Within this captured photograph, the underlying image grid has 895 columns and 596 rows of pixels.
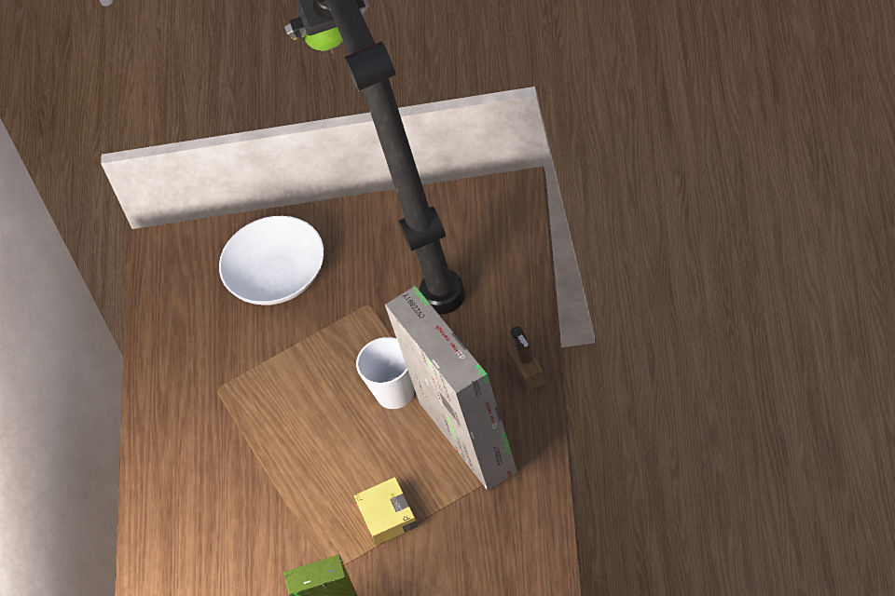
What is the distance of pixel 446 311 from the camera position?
410.3 centimetres

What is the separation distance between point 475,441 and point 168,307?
70.0 cm

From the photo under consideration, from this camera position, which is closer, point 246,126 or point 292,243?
point 292,243

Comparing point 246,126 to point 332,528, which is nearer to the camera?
point 332,528

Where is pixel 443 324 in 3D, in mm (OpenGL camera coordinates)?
(-6, -40, -3752)

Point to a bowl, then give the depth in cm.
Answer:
(271, 260), 423.8 cm

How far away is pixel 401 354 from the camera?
4.002 m

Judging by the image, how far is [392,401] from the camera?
3.997 meters

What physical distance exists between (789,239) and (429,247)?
1.083 meters

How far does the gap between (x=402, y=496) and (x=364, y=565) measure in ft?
0.396

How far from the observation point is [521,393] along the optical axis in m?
3.996

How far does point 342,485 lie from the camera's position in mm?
3955

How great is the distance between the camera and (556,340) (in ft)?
13.263

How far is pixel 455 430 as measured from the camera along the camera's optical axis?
3.859 m

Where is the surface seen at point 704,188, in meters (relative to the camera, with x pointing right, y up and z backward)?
(0.503, 0.215, -4.934)

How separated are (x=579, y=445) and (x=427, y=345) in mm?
969

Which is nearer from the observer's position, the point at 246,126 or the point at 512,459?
the point at 512,459

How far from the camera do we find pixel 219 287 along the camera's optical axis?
13.879ft
